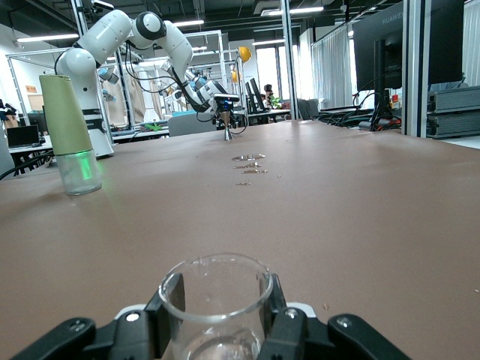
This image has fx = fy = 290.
camera depth of the bottle at <72, 146> (centimetres) = 56.4
distance camera to the cup at <219, 324> (centimetres) = 11.6
sensor-to-dark monitor at <384, 25> distance (centimetres) = 118.3
object length the bottle at <72, 146> (centimetres) = 23.1
distance from the dark monitor at <384, 25> to the cup at <219, 324> (centimetres) = 140.7
